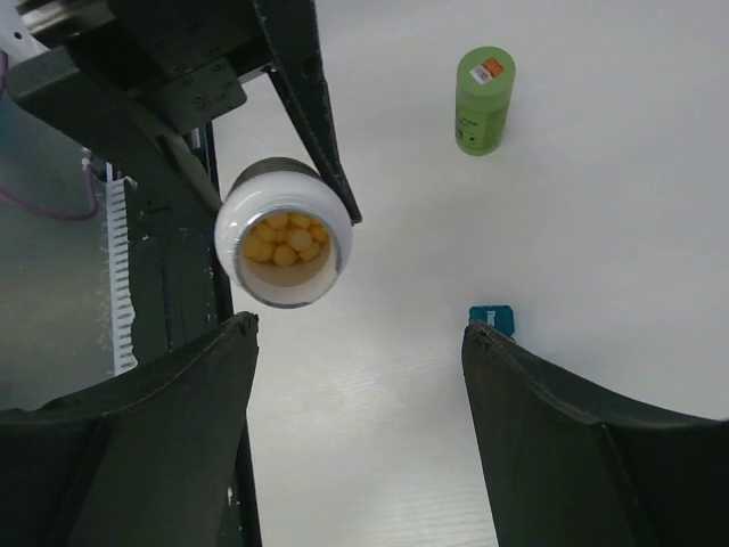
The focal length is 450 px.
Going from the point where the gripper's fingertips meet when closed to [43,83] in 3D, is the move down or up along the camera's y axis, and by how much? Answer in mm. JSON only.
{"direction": "up", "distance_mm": 73}

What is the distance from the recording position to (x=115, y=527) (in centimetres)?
7.2

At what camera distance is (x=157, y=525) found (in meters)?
0.082

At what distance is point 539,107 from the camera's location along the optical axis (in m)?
0.472

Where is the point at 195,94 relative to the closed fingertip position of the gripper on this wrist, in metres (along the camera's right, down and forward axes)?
(-0.072, -0.096, 0.044)

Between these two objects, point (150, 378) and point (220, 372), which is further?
point (220, 372)

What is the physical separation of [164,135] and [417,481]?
0.360m

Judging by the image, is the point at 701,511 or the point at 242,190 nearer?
the point at 701,511

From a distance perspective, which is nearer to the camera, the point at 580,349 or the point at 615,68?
the point at 580,349

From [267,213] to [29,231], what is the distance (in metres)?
0.566

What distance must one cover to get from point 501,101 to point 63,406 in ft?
1.289

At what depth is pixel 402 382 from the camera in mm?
432

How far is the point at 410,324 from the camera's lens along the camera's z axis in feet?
1.455

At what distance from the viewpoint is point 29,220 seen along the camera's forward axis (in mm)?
558

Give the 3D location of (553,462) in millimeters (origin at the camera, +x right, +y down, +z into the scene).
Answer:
(32, 33, 77)

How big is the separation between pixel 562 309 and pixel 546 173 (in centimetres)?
14.0

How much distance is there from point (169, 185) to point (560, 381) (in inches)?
6.19

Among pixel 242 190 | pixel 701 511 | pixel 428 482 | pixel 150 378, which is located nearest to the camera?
pixel 701 511

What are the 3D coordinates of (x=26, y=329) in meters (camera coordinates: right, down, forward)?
(-0.400, 0.067, 0.519)

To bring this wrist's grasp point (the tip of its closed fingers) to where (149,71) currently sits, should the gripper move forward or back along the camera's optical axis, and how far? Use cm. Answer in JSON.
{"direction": "forward", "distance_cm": 2.2}

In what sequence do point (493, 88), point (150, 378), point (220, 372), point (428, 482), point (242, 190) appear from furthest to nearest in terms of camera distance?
point (428, 482)
point (493, 88)
point (242, 190)
point (220, 372)
point (150, 378)

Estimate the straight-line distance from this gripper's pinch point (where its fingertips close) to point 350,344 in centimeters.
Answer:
30.5

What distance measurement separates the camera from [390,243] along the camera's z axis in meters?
0.466

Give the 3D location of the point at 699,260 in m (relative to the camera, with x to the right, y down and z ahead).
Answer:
(0.309, -0.012, 0.409)

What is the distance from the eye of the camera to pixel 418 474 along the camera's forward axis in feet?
1.346

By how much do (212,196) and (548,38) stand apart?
0.450 metres

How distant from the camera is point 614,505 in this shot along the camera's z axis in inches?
2.40
